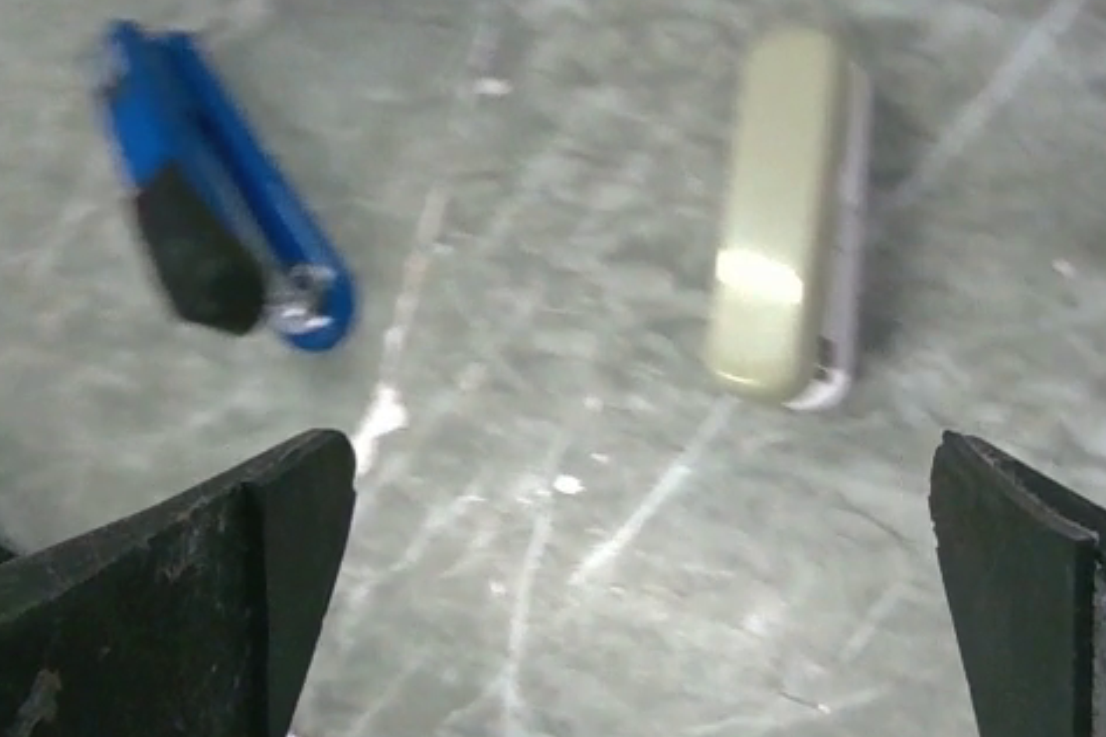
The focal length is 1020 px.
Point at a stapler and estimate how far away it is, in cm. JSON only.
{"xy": [249, 267], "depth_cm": 34.2}
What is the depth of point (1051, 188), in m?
0.289
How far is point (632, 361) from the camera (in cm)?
33.7
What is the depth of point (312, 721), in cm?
38.4
